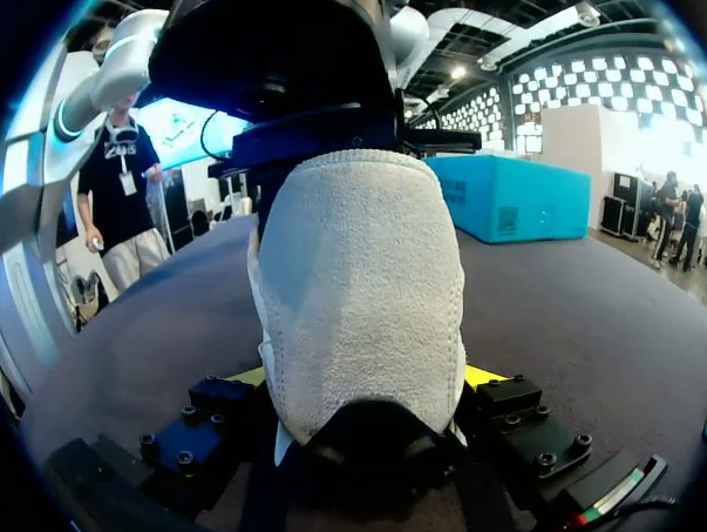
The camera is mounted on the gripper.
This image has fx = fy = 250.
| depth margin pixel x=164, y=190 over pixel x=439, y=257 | 1.937 meters. |
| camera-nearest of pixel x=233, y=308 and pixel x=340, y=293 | Pixel x=340, y=293. |
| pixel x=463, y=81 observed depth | 4.855 meters. |
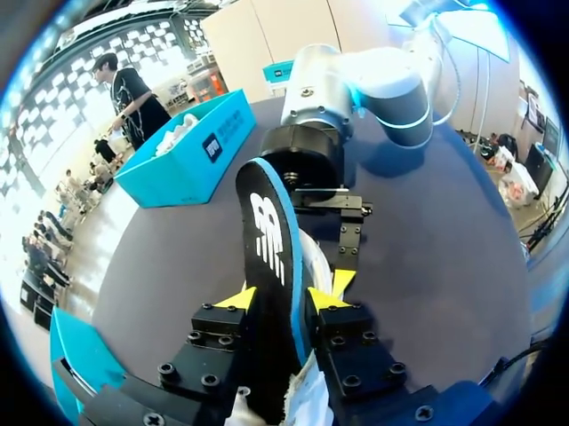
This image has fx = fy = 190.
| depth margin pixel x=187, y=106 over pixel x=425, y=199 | 4.362 meters. |
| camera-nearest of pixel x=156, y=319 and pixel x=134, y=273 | Pixel x=156, y=319. |
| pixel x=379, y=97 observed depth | 0.180 meters. |
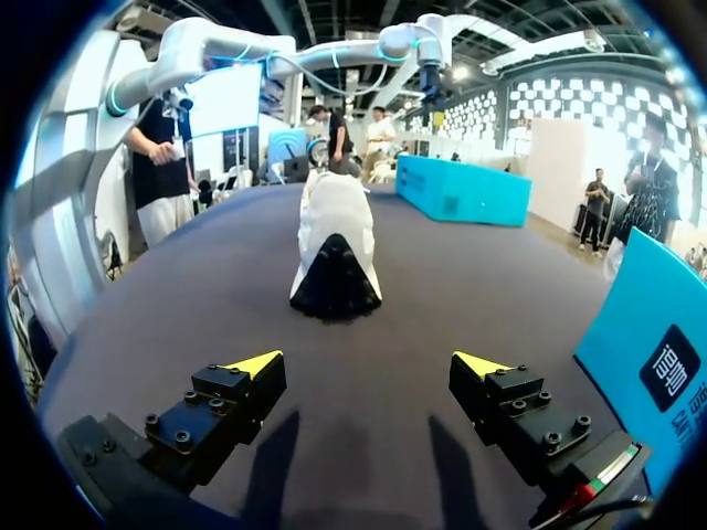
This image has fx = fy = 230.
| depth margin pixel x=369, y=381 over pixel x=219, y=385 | 0.091 meters. |
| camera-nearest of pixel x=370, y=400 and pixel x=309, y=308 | Pixel x=370, y=400. |
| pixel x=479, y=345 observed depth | 0.185 meters. |
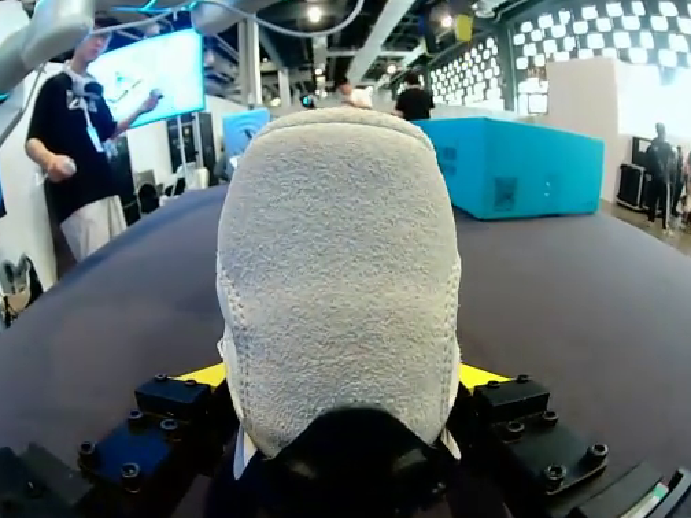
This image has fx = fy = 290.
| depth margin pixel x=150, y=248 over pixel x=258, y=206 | 0.298 meters. |
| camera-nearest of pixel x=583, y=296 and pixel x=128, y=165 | Pixel x=583, y=296. |
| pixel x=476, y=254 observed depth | 0.272 meters. |
